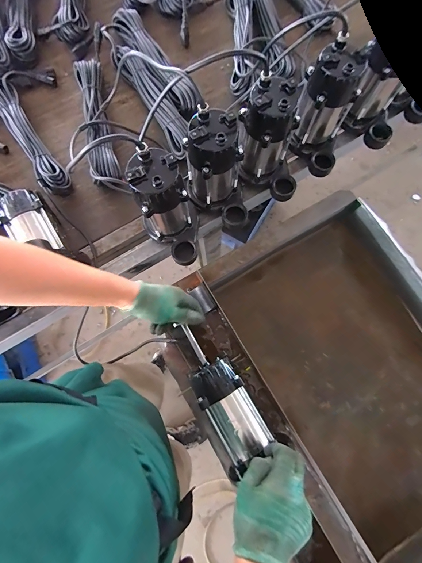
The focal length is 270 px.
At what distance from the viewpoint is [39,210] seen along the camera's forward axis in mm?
554

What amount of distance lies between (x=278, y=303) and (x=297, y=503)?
54.9 centimetres

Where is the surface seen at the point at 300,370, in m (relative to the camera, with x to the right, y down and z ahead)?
(0.247, 0.245, 0.756)

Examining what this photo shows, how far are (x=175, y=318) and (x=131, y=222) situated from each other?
0.937ft

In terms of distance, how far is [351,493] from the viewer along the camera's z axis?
0.626m

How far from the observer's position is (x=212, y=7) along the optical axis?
754mm

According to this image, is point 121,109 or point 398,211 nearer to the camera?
point 121,109

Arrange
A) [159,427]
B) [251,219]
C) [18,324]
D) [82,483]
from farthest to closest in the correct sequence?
1. [251,219]
2. [18,324]
3. [159,427]
4. [82,483]

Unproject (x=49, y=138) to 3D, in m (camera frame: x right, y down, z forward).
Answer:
(-0.416, -0.368, 0.703)

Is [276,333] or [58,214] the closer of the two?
[58,214]

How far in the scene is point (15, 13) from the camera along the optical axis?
69.6 centimetres

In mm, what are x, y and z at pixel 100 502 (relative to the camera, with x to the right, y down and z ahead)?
(-98, 197, 245)

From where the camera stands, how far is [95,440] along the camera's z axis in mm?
279

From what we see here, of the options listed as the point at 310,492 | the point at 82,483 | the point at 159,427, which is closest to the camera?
the point at 82,483

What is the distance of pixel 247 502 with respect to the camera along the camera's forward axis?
35.2 centimetres

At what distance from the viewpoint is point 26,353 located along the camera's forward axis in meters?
1.298

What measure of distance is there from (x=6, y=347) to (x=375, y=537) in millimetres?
916

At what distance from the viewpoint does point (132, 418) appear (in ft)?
1.475

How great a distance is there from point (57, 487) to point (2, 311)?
49.3cm

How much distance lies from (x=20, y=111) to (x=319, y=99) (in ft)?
2.200

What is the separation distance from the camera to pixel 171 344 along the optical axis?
58.0cm

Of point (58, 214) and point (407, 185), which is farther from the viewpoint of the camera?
point (407, 185)

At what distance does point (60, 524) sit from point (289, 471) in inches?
11.13
